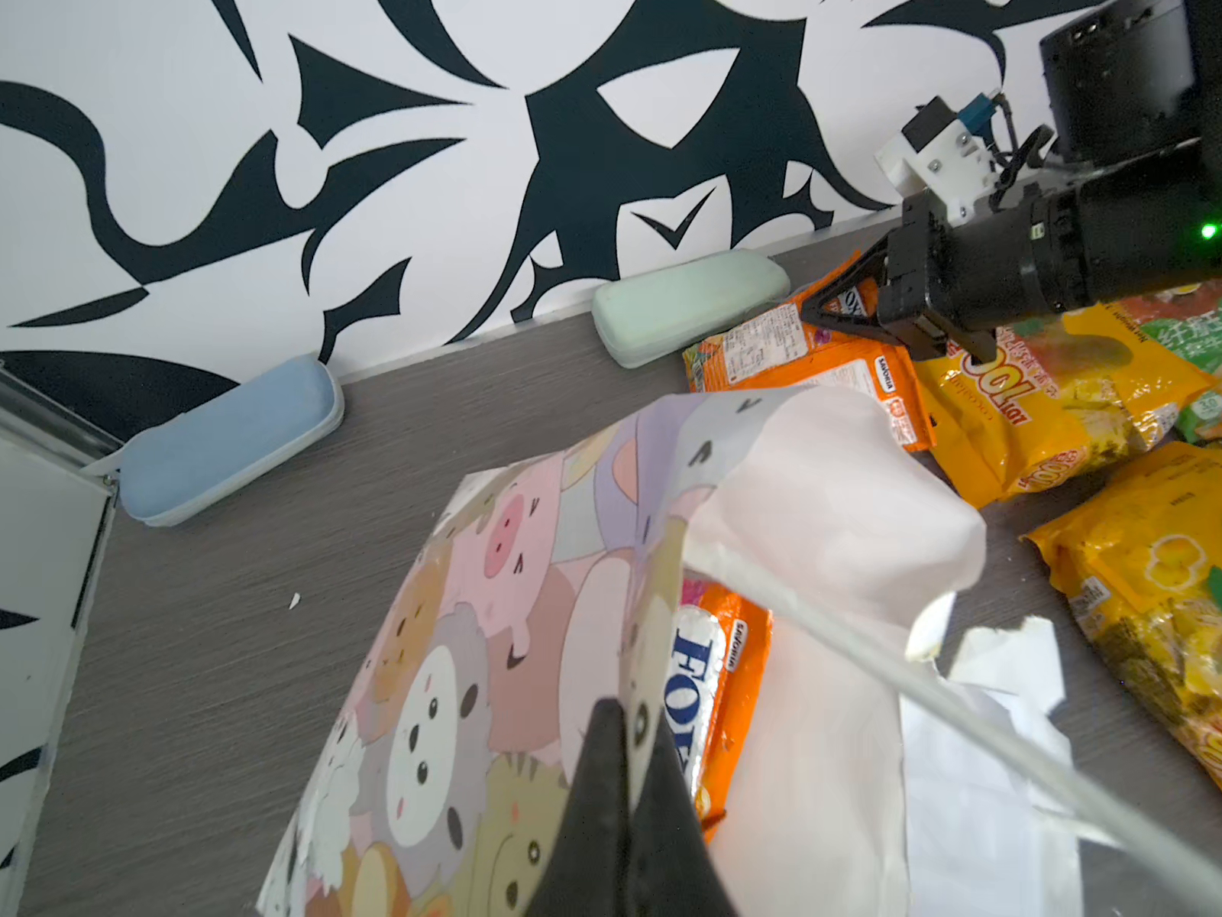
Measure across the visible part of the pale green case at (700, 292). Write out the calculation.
Real size: about 17.1 cm
Endpoints: (599, 334), (774, 263)
Apparent size = sqrt((774 - 599)^2 + (334 - 263)^2) = 189 px
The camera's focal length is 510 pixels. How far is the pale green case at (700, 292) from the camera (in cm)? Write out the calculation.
Distance = focal length * real size / apparent size = 510 * 17.1 / 189 = 46.1 cm
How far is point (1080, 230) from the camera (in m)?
0.24
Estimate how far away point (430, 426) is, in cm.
45.7
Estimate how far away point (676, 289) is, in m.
0.46
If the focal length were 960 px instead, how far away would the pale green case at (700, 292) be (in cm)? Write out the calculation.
Distance = focal length * real size / apparent size = 960 * 17.1 / 189 = 86.9 cm
